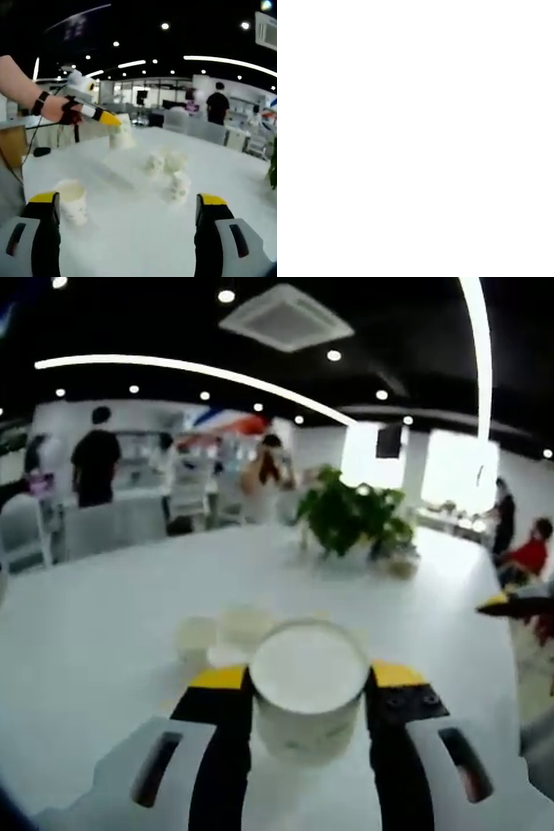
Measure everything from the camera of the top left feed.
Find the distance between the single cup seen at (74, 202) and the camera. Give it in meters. 0.178
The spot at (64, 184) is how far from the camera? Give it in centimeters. 21.8
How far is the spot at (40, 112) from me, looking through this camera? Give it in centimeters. 25.4
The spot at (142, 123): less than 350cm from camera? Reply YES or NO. NO
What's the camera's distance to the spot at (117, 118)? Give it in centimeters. 29.1
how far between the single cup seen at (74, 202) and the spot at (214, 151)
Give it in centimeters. 87.6
